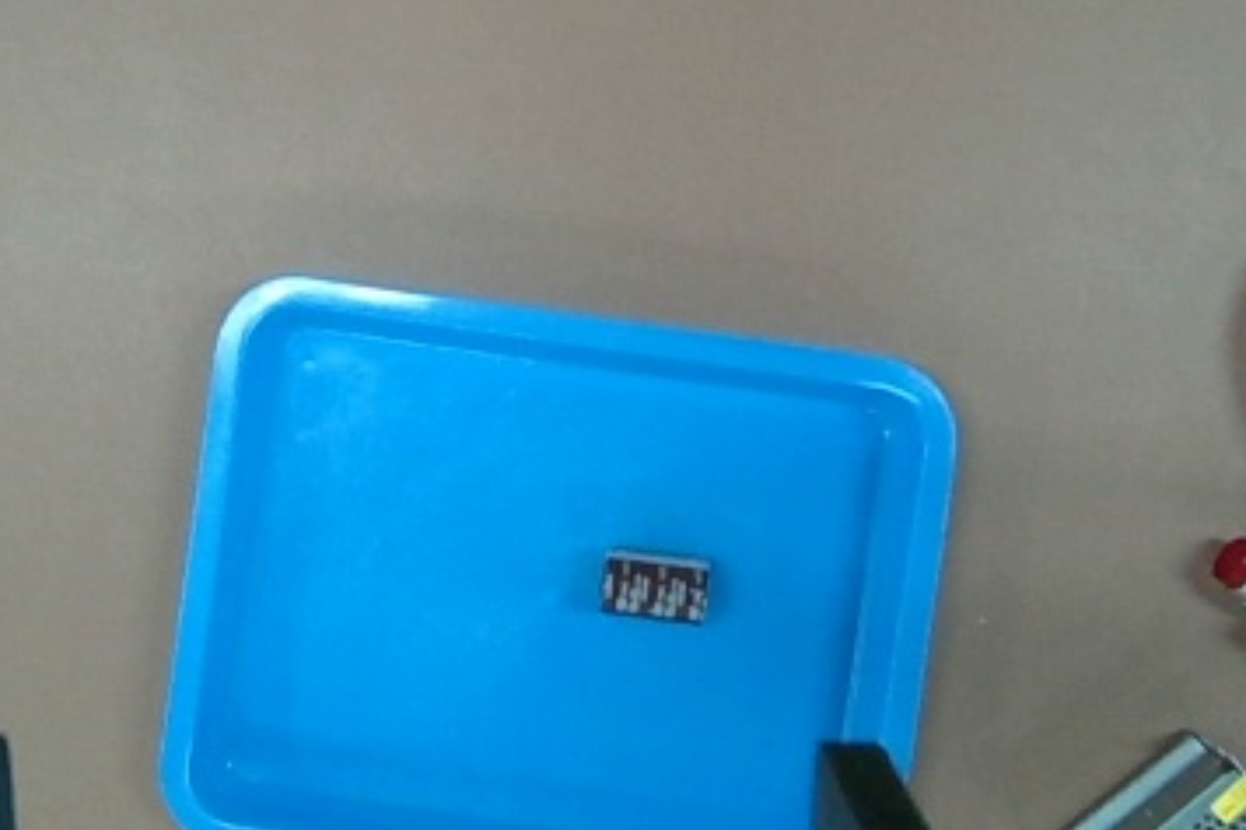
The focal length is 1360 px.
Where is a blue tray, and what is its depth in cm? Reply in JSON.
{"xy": [411, 695], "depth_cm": 63.7}
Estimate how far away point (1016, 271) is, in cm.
62.8
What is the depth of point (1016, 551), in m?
0.628
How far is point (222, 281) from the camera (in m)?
0.644
